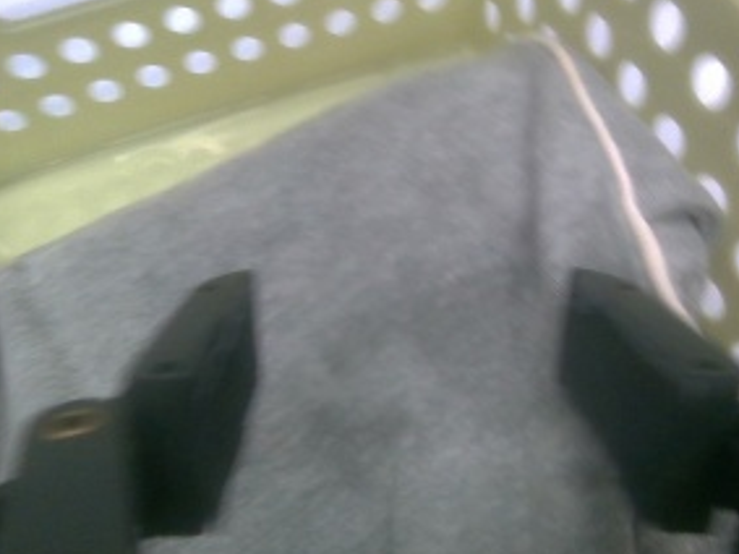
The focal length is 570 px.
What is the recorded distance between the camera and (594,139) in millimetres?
111

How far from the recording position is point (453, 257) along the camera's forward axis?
12.7 centimetres

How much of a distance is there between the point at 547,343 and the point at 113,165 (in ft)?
0.48

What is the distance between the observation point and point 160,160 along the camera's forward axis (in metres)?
0.18

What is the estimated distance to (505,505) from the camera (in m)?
0.09

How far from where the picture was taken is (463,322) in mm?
104

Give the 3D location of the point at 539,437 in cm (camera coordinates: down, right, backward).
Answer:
(2.6, 2.8, -9.3)

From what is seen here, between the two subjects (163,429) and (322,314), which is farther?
(322,314)

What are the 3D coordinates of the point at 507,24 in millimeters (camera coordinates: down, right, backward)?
(-73, 40, -164)

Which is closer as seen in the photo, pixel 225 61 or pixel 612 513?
pixel 612 513

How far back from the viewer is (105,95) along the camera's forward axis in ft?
0.55

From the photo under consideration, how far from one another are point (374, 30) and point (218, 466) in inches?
5.72

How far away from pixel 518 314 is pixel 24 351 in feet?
0.34

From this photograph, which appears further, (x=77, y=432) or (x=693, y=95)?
(x=693, y=95)

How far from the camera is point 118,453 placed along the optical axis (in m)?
0.06

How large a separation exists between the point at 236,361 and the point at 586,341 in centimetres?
5.3

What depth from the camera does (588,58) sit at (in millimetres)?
132

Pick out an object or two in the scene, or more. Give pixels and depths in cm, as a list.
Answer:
- grey cloth (390, 265): 11.4 cm
